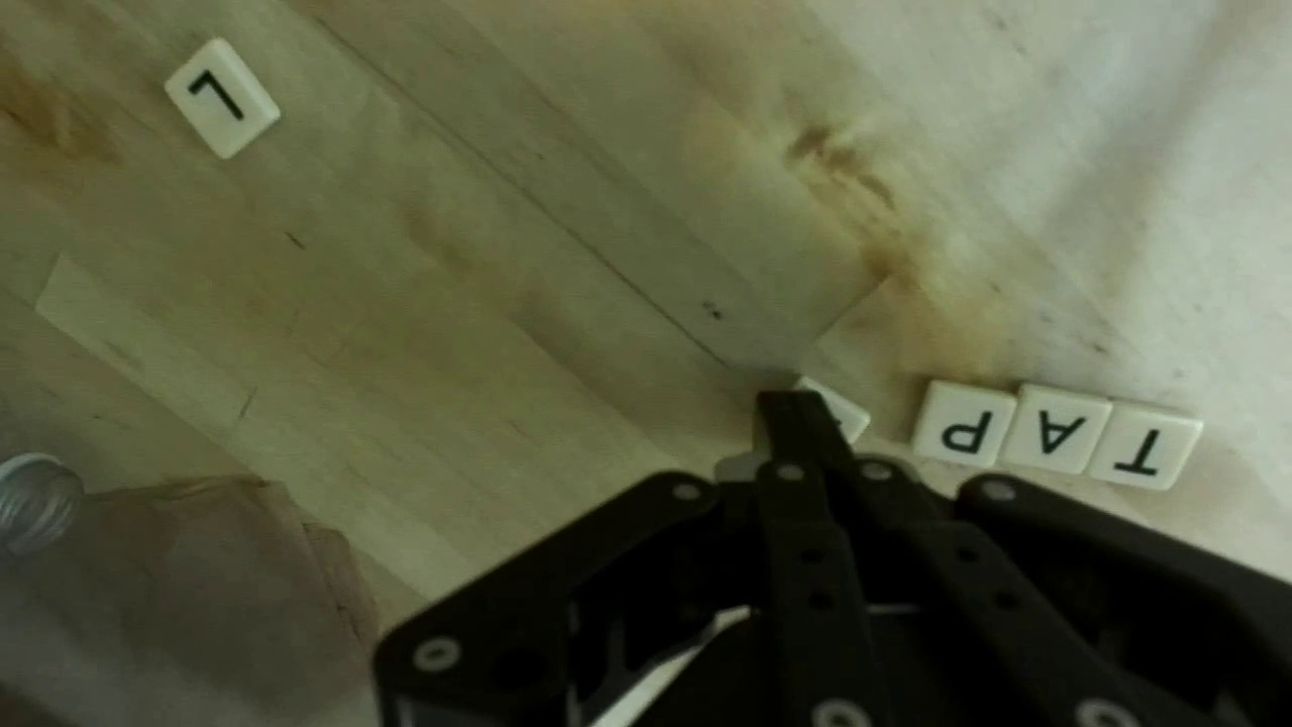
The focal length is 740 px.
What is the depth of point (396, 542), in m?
0.216
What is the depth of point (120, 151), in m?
0.175
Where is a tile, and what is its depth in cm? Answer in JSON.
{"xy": [1061, 417], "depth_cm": 16.2}
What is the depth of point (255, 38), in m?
0.158
